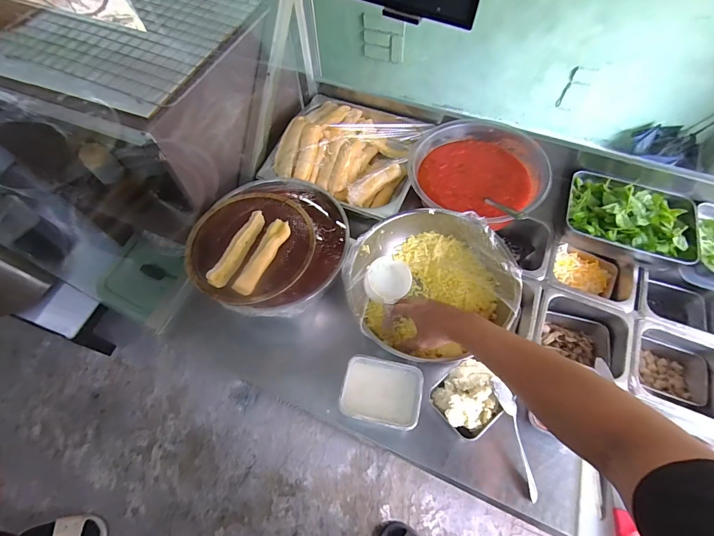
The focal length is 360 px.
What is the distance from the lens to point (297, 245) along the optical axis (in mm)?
709

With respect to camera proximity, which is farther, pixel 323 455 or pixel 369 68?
pixel 369 68

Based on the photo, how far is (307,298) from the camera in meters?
0.677

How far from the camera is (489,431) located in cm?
62.9

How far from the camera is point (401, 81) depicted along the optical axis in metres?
2.110

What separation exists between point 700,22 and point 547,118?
0.669 meters

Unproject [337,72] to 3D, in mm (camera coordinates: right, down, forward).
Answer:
(-120, -1176, 2151)

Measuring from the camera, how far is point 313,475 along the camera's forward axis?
4.261 feet

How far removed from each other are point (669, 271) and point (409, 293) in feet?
1.813

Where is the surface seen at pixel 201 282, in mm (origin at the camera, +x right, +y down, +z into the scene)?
(-288, 26, 662)

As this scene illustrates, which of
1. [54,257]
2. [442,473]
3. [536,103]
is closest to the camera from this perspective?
[442,473]

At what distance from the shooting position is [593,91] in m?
1.720

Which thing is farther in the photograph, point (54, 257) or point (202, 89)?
point (54, 257)

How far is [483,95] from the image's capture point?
1.985m

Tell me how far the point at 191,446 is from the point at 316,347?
92.7 cm

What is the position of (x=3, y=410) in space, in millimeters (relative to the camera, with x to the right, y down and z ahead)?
(-1422, 573, 1440)

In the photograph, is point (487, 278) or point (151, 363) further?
point (151, 363)

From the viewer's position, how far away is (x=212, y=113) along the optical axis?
0.926 m

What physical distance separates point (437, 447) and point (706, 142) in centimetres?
189.1

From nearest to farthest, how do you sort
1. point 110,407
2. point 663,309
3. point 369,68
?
point 663,309 < point 110,407 < point 369,68

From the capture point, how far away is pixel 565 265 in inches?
32.87

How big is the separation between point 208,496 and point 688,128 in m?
2.482

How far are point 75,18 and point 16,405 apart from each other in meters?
1.557
